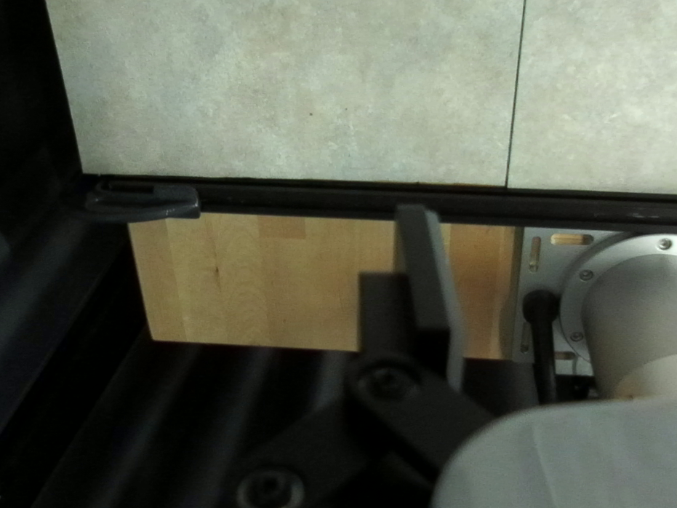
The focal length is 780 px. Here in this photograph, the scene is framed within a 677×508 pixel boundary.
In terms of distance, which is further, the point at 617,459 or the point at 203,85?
the point at 203,85

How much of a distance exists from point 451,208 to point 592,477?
468mm

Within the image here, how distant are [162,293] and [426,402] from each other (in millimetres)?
544

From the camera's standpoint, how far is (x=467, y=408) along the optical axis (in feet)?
0.326

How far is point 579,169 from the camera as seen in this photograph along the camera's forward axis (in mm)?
519

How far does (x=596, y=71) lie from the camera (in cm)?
48.3

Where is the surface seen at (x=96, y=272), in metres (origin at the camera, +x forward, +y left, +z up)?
(1.041, 0.325, -0.025)

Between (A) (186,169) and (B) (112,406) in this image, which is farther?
(B) (112,406)

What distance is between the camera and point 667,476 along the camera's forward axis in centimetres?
7.3

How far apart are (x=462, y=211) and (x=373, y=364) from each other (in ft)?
1.433

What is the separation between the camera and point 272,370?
926 mm

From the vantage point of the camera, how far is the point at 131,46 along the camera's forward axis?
0.507 metres

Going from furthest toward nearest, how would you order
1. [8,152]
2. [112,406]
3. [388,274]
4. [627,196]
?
1. [112,406]
2. [8,152]
3. [627,196]
4. [388,274]

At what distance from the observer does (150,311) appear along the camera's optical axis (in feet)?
2.084

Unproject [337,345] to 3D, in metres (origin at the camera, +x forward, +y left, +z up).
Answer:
(0.628, 0.001, -0.073)

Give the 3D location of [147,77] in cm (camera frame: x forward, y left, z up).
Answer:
(51.8, 12.7, 11.8)

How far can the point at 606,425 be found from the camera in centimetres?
7.9

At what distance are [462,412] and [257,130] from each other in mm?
451

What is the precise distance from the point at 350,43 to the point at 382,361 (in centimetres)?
40.9

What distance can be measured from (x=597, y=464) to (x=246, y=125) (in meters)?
0.476

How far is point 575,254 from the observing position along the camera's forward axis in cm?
55.2

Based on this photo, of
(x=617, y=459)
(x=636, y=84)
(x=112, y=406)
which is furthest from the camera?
(x=112, y=406)
